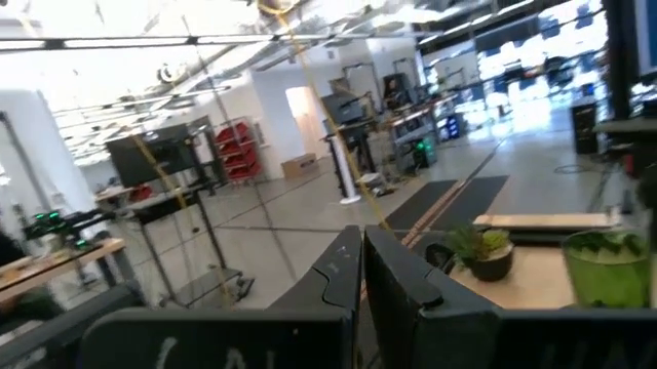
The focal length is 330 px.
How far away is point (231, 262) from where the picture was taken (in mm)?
3514

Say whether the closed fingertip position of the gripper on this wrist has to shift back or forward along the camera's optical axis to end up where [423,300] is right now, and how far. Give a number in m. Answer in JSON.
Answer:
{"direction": "back", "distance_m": 0.049}

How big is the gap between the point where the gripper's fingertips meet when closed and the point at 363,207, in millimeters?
3990

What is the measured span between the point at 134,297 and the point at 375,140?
375.6 centimetres

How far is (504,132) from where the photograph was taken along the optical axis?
17.380 ft

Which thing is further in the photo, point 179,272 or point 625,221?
point 179,272

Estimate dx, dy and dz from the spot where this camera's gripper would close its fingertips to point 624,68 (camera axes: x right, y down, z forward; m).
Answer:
(0.751, -0.330, 0.743)

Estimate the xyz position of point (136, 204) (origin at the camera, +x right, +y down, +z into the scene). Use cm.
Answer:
(-153.1, 13.1, 258.8)

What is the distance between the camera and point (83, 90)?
158.31 inches

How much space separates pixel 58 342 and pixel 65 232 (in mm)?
785

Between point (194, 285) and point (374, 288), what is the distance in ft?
10.76

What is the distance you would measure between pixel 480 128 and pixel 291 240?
377.9cm

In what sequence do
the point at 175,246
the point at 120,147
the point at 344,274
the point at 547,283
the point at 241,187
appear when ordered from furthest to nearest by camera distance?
the point at 241,187
the point at 175,246
the point at 120,147
the point at 547,283
the point at 344,274

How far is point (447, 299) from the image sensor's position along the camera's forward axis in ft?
0.20

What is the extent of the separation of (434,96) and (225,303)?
4.60 metres

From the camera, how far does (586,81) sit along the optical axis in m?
4.82

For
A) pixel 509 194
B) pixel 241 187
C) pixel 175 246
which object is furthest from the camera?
pixel 241 187

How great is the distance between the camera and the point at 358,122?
15.532ft

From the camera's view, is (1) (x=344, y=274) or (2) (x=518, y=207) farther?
(2) (x=518, y=207)

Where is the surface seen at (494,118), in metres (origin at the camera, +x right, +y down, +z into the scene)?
(2.630, -1.122, 5.330)

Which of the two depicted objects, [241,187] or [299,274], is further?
[241,187]

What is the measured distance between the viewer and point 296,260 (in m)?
3.13

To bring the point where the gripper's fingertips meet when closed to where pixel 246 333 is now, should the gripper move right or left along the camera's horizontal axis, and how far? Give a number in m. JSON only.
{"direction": "left", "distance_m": 0.019}

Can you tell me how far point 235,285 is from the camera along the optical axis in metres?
2.90

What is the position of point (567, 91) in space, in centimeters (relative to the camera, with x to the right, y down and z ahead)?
(353.6, -144.3, 492.4)

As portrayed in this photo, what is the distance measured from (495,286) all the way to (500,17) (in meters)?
5.70

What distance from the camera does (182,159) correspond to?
2641 mm
